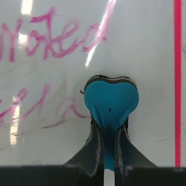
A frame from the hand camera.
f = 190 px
From where the picture was taken, the blue eraser at <111, 100> is about 132 millimetres away.
Pixel <177, 111> sits 247 millimetres from the camera.
Pixel <171, 141> sits 240 millimetres from the camera.
Out of pixel <178, 4> and pixel <118, 106>, closest to the camera is pixel <118, 106>.
Between pixel <95, 155> and pixel <121, 92>, the one lying at greater depth is pixel <121, 92>.
